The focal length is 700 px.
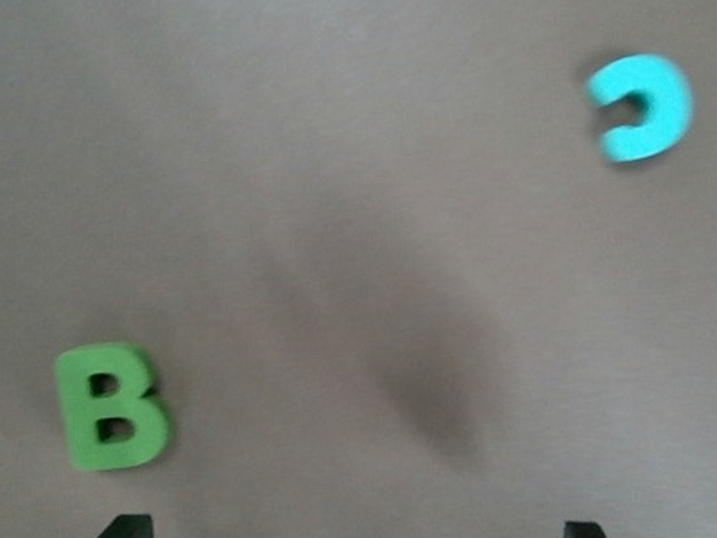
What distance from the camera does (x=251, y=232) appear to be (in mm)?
179

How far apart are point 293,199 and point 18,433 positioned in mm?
94

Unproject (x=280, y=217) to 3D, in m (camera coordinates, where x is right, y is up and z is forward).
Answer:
(-0.020, 0.013, 0.179)

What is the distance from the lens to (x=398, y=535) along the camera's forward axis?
0.185 meters

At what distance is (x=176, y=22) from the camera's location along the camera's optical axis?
0.175 meters

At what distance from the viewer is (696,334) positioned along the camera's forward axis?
0.179m

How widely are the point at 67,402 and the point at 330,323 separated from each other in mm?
68

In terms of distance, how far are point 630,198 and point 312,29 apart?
0.299ft

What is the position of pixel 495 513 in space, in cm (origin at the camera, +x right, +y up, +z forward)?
(3.7, -6.6, 18.4)

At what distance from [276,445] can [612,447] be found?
0.090 metres

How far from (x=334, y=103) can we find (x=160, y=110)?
4.3 cm

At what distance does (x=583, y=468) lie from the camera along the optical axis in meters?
0.183

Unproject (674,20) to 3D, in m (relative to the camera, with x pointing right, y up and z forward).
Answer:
(0.080, 0.063, 0.173)

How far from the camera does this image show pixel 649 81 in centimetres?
16.6

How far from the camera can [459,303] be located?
0.179 m

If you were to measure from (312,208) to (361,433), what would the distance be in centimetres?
6.0

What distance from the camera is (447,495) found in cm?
18.4

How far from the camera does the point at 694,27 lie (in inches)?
6.81
